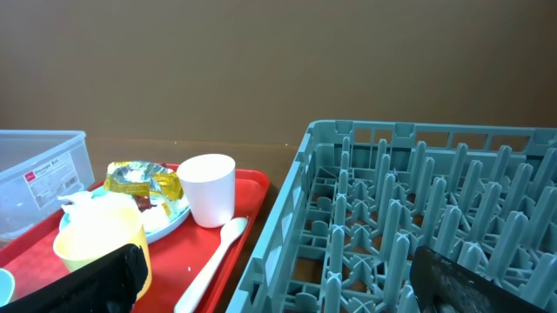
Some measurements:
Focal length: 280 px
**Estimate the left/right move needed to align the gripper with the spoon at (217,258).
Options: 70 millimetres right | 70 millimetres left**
70 millimetres left

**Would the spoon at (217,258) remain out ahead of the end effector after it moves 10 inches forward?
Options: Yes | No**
No

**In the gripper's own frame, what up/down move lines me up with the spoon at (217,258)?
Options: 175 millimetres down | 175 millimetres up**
175 millimetres down

